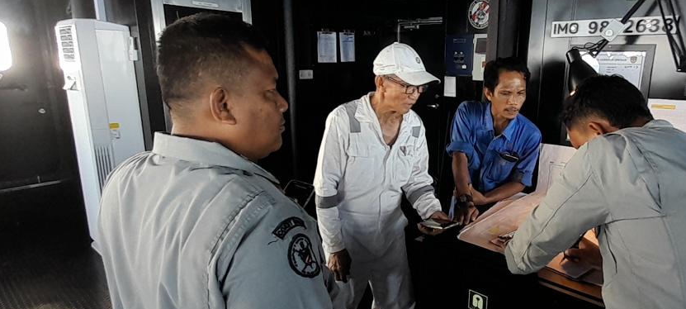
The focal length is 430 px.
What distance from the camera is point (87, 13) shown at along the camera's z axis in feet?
13.5

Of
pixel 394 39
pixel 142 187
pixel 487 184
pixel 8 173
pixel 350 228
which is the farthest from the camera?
pixel 394 39

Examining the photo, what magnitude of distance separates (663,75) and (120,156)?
391cm

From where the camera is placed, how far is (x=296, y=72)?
4.79 metres

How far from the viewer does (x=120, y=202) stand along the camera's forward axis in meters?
0.93

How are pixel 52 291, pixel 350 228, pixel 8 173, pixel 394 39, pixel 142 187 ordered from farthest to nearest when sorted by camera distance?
pixel 394 39 → pixel 8 173 → pixel 52 291 → pixel 350 228 → pixel 142 187

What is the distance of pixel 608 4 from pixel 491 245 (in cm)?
140

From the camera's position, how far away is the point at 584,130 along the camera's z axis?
132cm

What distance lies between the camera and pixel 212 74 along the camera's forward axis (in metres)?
0.92

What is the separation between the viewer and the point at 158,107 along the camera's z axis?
403 centimetres

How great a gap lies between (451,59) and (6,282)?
14.7ft

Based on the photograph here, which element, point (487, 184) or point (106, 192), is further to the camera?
point (487, 184)

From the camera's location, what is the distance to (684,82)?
6.07 ft

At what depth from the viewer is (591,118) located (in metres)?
1.28

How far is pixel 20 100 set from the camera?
15.6 ft

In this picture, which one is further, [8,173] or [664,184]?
[8,173]

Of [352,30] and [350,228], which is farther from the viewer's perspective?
[352,30]

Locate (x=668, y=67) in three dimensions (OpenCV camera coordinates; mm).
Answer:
(1577, -424, 1895)

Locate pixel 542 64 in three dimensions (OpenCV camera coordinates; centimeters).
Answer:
(116, -52, 237)

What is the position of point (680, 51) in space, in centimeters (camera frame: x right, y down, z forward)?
(158, -48, 182)

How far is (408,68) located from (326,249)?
0.95 m

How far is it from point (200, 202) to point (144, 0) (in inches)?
136

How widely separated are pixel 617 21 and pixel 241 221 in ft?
7.02
